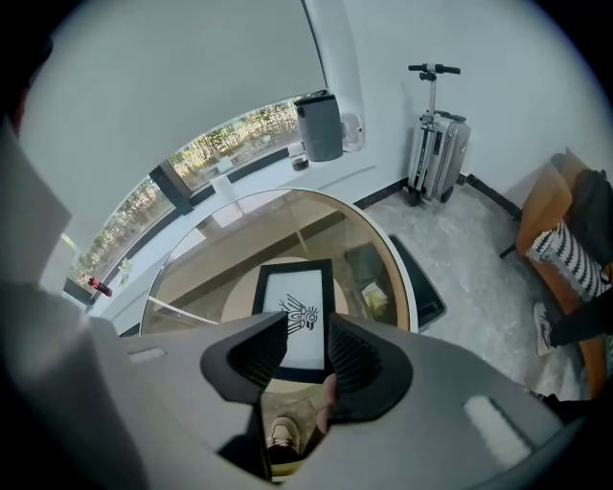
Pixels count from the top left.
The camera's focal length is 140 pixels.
- distance camera the spot at pixel (203,213)
[mm] Answer in JSON.
- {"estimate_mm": 586}
- Check whether the spot at pixel (313,131) lies at a greater depth than the spot at pixel (413,239). Answer in JSON.
- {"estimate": false}
- Which is closer to the camera if you compare the spot at pixel (236,179) and the spot at pixel (336,124)? Answer in JSON.
- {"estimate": "spot at pixel (336,124)"}
- the depth at the spot at pixel (338,175) in mm? Answer in JSON.
- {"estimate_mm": 640}
